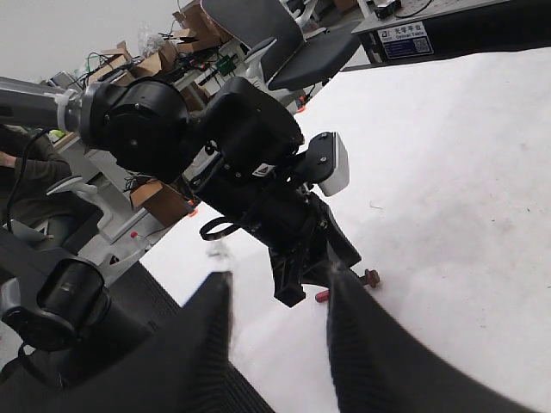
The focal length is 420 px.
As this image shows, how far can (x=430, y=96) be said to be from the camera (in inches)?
26.02

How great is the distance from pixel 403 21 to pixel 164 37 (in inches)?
77.98

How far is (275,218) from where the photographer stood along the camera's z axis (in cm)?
35.9

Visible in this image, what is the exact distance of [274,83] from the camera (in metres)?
2.280

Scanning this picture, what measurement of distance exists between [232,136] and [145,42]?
2.323 m

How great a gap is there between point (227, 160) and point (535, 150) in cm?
33.7

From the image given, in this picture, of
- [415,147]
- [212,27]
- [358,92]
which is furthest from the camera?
[212,27]

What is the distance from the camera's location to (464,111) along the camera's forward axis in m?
0.581

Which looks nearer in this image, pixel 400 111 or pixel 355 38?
pixel 400 111

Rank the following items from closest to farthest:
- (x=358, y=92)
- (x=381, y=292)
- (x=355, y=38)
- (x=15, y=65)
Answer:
(x=381, y=292)
(x=358, y=92)
(x=355, y=38)
(x=15, y=65)

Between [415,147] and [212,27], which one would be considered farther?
[212,27]

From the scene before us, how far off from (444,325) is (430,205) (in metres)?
0.157

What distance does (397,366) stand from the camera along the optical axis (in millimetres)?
76

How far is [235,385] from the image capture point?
431 millimetres

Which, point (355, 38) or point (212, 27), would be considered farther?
point (212, 27)

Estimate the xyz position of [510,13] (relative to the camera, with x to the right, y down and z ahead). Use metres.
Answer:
(0.358, -0.273, 0.664)

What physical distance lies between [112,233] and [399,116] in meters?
2.448

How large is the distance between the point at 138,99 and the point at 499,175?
1.217ft

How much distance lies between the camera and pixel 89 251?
2.732 meters

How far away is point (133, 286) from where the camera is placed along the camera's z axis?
2.332 feet

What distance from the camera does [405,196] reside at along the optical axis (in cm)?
51.1

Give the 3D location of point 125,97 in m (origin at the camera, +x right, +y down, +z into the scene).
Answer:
(-0.128, -0.074, 0.349)

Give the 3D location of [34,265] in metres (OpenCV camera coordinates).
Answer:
(-0.255, 0.080, 0.439)
